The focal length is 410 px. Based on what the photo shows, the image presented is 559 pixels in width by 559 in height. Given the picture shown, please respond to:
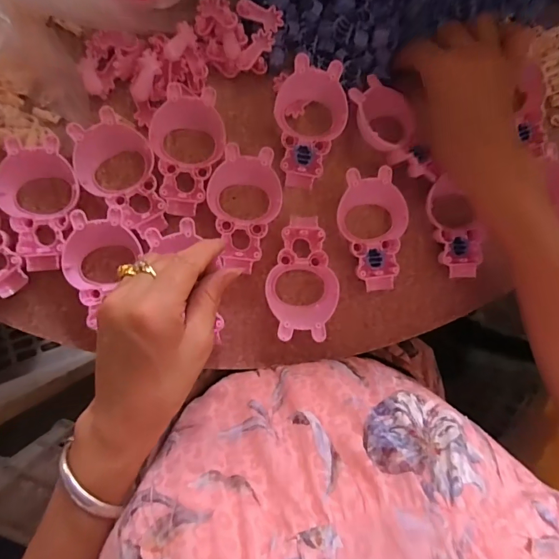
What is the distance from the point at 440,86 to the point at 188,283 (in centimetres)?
23.9

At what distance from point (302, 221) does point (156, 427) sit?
0.192 m

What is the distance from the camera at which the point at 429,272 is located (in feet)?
1.220

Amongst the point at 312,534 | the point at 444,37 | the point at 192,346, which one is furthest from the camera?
the point at 444,37

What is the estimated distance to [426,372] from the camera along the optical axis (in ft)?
1.446

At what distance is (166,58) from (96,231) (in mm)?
153

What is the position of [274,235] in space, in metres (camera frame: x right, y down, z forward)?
(-0.004, -0.039, 0.359)

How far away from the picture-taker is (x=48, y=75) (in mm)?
320

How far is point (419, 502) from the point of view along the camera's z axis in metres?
0.201

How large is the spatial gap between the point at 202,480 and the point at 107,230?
0.195 metres

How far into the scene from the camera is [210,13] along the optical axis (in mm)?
333

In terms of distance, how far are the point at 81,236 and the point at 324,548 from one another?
0.266m

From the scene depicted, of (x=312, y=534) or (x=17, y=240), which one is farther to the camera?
(x=17, y=240)

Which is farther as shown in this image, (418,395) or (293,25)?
(293,25)

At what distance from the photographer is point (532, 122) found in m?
0.374

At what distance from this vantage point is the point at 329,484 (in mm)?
221

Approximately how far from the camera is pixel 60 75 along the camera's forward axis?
12.63 inches

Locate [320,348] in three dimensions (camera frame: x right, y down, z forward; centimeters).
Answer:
(3.6, 5.9, 35.8)

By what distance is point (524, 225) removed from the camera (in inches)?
11.85

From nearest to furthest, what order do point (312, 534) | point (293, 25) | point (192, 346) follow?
1. point (312, 534)
2. point (192, 346)
3. point (293, 25)

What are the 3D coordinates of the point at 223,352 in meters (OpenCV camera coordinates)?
(-0.048, 0.062, 0.349)

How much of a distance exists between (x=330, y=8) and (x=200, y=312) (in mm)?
287

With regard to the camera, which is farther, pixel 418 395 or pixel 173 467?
pixel 418 395
